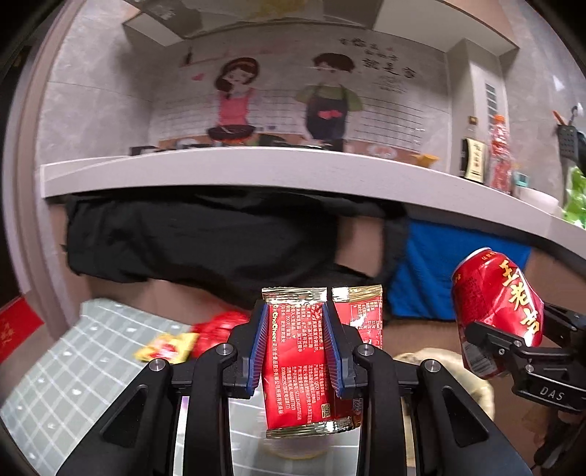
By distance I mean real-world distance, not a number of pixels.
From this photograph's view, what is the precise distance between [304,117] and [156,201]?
677mm

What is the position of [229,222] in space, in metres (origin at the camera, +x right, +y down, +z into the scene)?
(-0.093, -0.037, 0.313)

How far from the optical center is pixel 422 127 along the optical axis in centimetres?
72.1

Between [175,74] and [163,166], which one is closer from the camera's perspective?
[163,166]

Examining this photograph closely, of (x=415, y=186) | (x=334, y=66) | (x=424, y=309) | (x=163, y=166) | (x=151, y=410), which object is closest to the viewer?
(x=151, y=410)

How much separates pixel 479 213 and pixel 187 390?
40.1 cm

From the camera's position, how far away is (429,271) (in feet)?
1.030

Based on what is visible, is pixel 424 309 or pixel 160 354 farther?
pixel 424 309

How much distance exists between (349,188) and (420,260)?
0.160m

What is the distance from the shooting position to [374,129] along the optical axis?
75.7cm

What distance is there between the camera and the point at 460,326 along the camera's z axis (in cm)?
14.3

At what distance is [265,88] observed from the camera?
2.440 feet

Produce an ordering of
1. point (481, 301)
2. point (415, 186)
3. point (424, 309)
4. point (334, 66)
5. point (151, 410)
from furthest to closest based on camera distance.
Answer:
point (334, 66)
point (424, 309)
point (415, 186)
point (481, 301)
point (151, 410)

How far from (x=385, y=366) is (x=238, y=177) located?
0.281m

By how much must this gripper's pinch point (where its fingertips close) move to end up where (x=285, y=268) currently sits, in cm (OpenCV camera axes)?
(-1.1, -0.5, 19.6)

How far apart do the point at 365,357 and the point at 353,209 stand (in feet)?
0.762

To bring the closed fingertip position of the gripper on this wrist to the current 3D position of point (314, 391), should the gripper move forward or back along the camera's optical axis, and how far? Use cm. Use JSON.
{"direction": "back", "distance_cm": 3.1}

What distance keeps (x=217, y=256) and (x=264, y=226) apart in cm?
8.2

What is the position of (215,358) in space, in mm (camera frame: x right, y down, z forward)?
(-29, 40, 72)

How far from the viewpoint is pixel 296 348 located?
0.110 metres

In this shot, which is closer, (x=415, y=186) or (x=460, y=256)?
(x=415, y=186)

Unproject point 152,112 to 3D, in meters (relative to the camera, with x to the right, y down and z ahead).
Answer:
(-0.695, -0.663, 0.801)

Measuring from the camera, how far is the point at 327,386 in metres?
0.101

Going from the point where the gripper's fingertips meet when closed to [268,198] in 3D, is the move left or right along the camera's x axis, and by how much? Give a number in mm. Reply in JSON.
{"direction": "left", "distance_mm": 33}

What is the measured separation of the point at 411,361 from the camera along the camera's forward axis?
0.347 metres

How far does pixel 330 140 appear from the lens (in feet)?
2.607

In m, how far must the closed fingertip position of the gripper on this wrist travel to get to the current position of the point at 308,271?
0.204
